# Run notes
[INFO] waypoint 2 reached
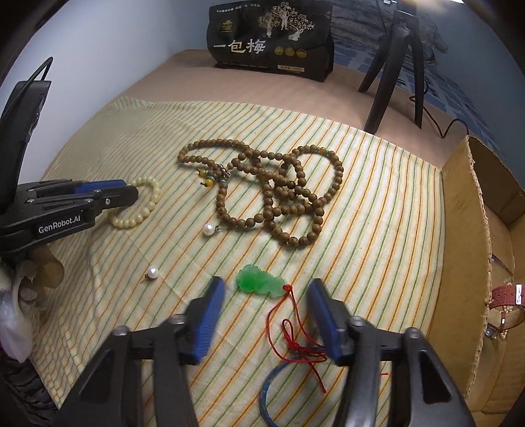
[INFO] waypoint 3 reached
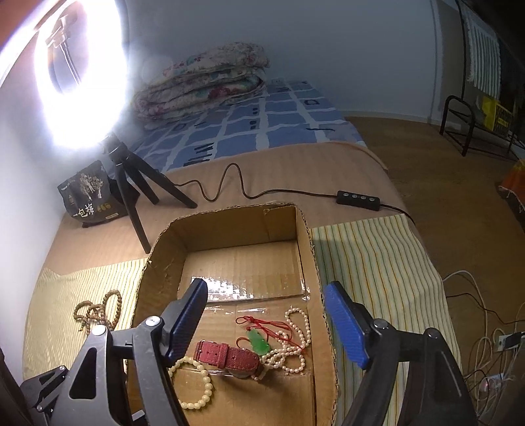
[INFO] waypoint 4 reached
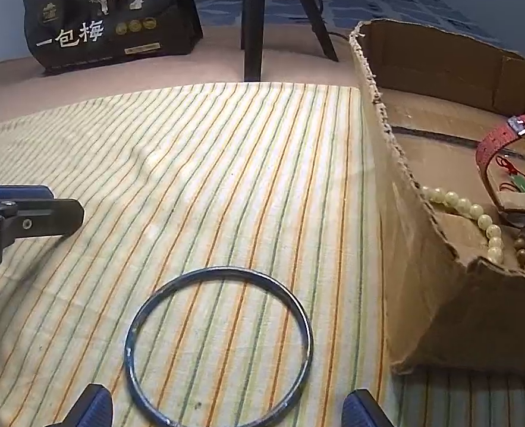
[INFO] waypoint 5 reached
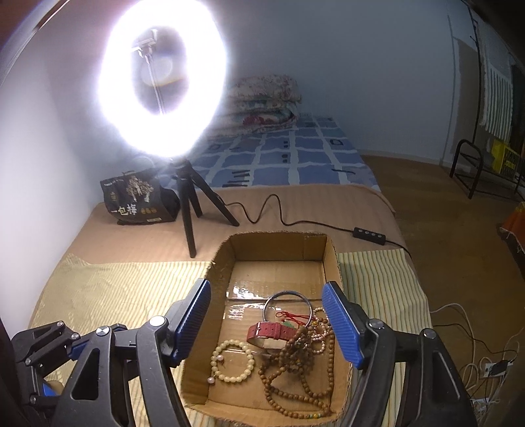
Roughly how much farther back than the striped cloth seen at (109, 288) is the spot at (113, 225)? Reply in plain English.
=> Along the optical axis, the spot at (113, 225) lies beyond the striped cloth seen at (109, 288) by 17.8 centimetres.
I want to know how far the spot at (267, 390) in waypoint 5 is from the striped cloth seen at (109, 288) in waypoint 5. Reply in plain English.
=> The Euclidean distance from the spot at (267, 390) in waypoint 5 to the striped cloth seen at (109, 288) in waypoint 5 measures 37.8 centimetres.
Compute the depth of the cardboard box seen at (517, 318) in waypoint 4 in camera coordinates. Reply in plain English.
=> The z-distance from the camera to the cardboard box seen at (517, 318) in waypoint 4 is 7.5 centimetres.
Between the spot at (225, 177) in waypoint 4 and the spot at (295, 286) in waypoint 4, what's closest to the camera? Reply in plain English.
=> Between the spot at (225, 177) in waypoint 4 and the spot at (295, 286) in waypoint 4, the one closer to the camera is the spot at (295, 286) in waypoint 4.
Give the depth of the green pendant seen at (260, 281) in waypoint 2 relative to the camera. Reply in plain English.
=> Seen from the camera, the green pendant seen at (260, 281) in waypoint 2 lies at a depth of 12.2 centimetres.
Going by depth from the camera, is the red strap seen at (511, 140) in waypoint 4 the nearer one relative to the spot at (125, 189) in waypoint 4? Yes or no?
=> yes
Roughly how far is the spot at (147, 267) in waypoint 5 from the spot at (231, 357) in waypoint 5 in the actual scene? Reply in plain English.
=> The estimated distance from the spot at (231, 357) in waypoint 5 to the spot at (147, 267) in waypoint 5 is 26.0 centimetres.
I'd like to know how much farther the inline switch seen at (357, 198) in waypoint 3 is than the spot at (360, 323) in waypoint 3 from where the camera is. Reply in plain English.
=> From the viewpoint, the inline switch seen at (357, 198) in waypoint 3 is farther than the spot at (360, 323) in waypoint 3 by approximately 20.6 centimetres.
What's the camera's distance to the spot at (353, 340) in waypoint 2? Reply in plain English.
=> The range from the camera to the spot at (353, 340) in waypoint 2 is 6.6 centimetres.
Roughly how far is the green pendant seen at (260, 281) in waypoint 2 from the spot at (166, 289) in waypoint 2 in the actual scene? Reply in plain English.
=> From the green pendant seen at (260, 281) in waypoint 2 to the spot at (166, 289) in waypoint 2 it is 6.5 centimetres.
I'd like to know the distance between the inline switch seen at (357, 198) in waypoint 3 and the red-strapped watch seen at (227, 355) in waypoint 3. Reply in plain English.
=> The estimated distance from the red-strapped watch seen at (227, 355) in waypoint 3 to the inline switch seen at (357, 198) in waypoint 3 is 26.6 centimetres.
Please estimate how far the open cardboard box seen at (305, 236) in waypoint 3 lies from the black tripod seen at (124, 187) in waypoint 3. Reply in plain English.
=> The real-world distance between the open cardboard box seen at (305, 236) in waypoint 3 and the black tripod seen at (124, 187) in waypoint 3 is approximately 27.2 centimetres.
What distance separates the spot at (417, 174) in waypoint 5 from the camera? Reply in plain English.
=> The camera sees the spot at (417, 174) in waypoint 5 at a depth of 117.4 centimetres.
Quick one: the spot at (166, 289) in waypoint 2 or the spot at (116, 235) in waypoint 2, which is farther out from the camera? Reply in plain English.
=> When the spot at (116, 235) in waypoint 2 and the spot at (166, 289) in waypoint 2 are compared by camera distance, the farther is the spot at (116, 235) in waypoint 2.
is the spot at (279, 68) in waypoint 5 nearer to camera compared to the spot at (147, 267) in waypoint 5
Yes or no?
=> no
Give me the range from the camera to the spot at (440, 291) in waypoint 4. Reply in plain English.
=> The distance between the camera and the spot at (440, 291) in waypoint 4 comes out to 8.0 centimetres.
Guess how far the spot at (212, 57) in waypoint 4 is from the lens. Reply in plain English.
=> The photo places the spot at (212, 57) in waypoint 4 at a depth of 39.8 centimetres.
